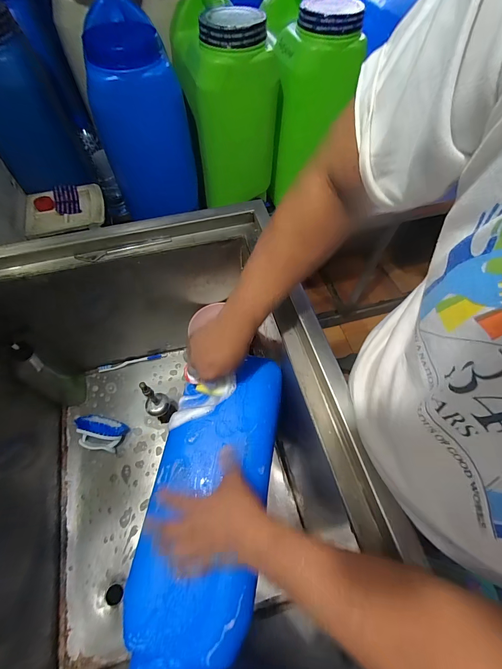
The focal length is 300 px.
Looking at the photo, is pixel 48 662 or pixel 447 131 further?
pixel 48 662

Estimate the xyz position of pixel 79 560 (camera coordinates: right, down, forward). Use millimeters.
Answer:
(-375, 493, 664)

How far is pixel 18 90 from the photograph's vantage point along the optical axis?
1.986ft

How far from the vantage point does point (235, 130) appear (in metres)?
0.701

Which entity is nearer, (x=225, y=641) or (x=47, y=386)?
(x=225, y=641)

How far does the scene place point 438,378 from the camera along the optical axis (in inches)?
9.46

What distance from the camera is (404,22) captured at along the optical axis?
0.213m

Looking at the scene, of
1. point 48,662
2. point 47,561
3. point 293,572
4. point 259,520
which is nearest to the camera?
point 293,572

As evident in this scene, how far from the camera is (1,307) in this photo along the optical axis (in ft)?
1.852

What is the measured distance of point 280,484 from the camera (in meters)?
0.728

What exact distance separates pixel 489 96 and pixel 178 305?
66.7 cm

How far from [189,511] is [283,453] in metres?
0.442

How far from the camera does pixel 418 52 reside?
0.186 metres

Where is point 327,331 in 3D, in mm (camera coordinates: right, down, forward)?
(386, -15, 1531)

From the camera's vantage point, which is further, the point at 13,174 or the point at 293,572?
the point at 13,174

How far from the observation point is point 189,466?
432 millimetres

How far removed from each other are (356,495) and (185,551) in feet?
0.700

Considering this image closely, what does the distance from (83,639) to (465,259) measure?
2.949 feet

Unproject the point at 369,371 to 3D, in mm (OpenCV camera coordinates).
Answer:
(135, 42, 346)

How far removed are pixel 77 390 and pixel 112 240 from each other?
0.483 m

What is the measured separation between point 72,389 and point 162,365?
235mm

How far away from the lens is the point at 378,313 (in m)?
1.643

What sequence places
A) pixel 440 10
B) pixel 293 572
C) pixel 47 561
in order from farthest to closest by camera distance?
pixel 47 561, pixel 293 572, pixel 440 10
